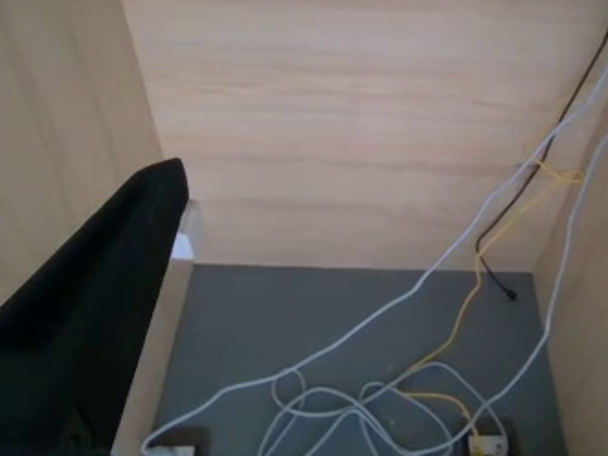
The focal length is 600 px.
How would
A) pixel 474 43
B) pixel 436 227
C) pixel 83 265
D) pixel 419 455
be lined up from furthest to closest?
1. pixel 436 227
2. pixel 419 455
3. pixel 474 43
4. pixel 83 265

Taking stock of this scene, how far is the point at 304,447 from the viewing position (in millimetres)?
1147

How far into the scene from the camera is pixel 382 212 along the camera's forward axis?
1211mm

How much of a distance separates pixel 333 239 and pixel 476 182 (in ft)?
1.065

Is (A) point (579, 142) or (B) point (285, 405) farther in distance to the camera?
(B) point (285, 405)

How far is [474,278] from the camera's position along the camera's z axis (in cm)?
131.9

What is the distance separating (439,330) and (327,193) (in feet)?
1.203

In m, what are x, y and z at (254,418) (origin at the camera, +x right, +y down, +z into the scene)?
(-0.085, 0.354, 1.184)

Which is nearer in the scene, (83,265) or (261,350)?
(83,265)

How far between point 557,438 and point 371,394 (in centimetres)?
35.6

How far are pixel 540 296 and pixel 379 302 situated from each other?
1.119 feet

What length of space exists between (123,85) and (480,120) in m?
0.567

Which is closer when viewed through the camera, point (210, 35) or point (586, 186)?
point (210, 35)

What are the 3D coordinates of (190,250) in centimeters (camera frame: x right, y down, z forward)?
(-20.8, 4.5, 120.9)

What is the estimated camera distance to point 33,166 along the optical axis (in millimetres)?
717

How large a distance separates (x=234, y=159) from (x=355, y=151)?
21.9cm

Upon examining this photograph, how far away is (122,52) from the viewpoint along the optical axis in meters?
0.926

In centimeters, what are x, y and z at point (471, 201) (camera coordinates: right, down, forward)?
(32.6, -4.9, 116.5)

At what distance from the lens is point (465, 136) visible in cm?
104.8

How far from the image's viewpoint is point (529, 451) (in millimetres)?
1114

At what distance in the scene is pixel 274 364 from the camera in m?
1.239

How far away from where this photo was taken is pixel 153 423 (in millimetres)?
1183

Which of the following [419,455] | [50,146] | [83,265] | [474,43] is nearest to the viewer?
[83,265]
